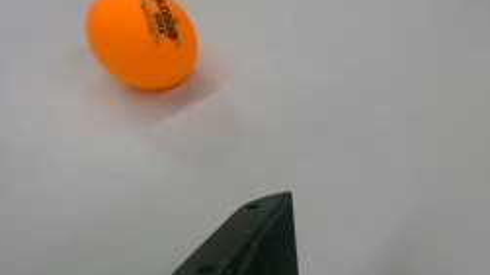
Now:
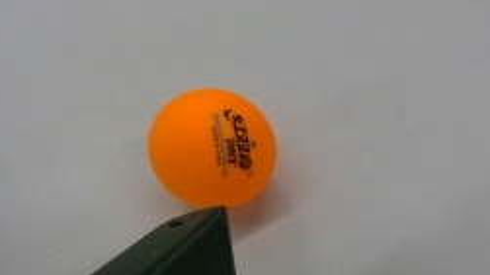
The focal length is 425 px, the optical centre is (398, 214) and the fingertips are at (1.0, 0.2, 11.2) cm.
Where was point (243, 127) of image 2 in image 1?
[165, 6]
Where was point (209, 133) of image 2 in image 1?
[140, 10]
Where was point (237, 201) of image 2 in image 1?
[170, 73]
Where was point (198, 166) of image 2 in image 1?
[134, 37]
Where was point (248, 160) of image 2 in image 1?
[175, 32]
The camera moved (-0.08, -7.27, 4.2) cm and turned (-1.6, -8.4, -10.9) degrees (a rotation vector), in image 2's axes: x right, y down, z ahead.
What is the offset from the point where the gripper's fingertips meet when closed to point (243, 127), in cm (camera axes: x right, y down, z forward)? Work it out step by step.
In image 1: (165, 6)
Lens distortion: small
Without the rotation = (165, 6) rotated by (1.6, 8.4, 10.9) degrees = (279, -29)
Parallax in y = -29 - 127 = -156 px
Pixels from centre = -29 - 214 = -243 px
Depth = (focal length * move down - pixels from centre * move ahead) / parallax = (425 * (-7.27) - (-243) * 4.2) / (-156) = (-3089.75 - (-1020.6)) / (-156) = -2069.15 / (-156) = 13.3 cm
Right of the camera = (x - centre x) * depth / focal length = (243 - 398) * 13.3 / 425 = -4.9 cm
Down from the camera = (y - centre y) * depth / focal length = (127 - 214) * 13.3 / 425 = -2.7 cm
Offset = (right, down, depth) - fingertips = (-4.9, -2.7, 13.3) - (1.0, 0.2, 11.2) = (-5.9, -2.9, 2.1) cm
Between the fingers? no
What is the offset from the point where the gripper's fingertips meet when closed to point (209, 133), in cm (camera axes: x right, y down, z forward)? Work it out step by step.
In image 1: (140, 10)
Lens distortion: small
Without the rotation = (140, 10) rotated by (1.6, 8.4, 10.9) degrees = (256, -28)
Parallax in y = -28 - 133 = -161 px
Pixels from centre = -28 - 214 = -242 px
Depth = (focal length * move down - pixels from centre * move ahead) / parallax = (425 * (-7.27) - (-242) * 4.2) / (-161) = (-3089.75 - (-1016.4)) / (-161) = -2073.35 / (-161) = 12.9 cm
Right of the camera = (x - centre x) * depth / focal length = (209 - 398) * 12.9 / 425 = -5.7 cm
Down from the camera = (y - centre y) * depth / focal length = (133 - 214) * 12.9 / 425 = -2.5 cm
Offset = (right, down, depth) - fingertips = (-5.7, -2.5, 12.9) - (1.0, 0.2, 11.2) = (-6.7, -2.7, 1.7) cm
Between the fingers? no
